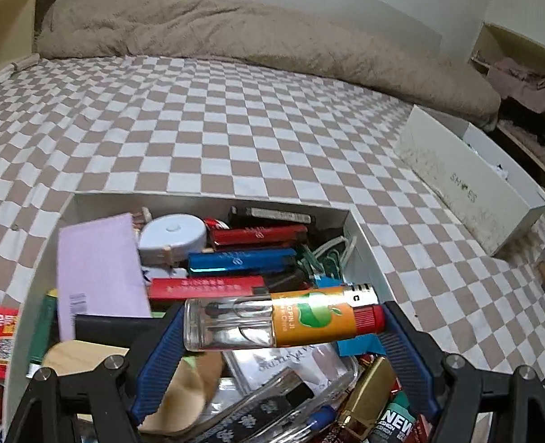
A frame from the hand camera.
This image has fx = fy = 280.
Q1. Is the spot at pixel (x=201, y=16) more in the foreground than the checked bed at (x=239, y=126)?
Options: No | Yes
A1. No

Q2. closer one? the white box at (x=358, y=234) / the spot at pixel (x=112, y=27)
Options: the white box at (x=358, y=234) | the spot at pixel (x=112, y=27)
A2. the white box at (x=358, y=234)

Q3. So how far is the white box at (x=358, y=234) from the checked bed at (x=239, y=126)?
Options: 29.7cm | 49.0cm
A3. 29.7cm

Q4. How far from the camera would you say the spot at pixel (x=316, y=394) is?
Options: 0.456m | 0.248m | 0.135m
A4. 0.135m

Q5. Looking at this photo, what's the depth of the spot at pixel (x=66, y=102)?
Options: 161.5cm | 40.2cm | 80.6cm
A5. 40.2cm

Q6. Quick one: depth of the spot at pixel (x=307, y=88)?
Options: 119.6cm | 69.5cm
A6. 69.5cm

